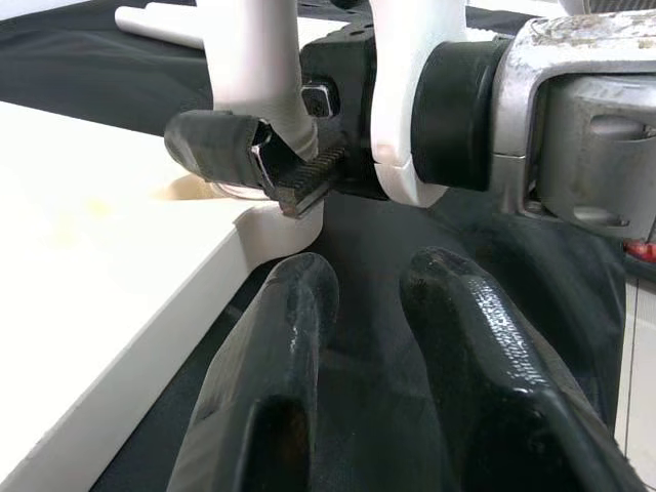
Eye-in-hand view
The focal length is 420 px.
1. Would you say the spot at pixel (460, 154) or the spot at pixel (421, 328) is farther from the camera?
The spot at pixel (460, 154) lies farther out.
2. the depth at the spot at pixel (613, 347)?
It's roughly 19.1 centimeters from the lens.
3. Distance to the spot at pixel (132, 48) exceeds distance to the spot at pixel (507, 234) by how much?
My estimate is 19.2 centimeters.
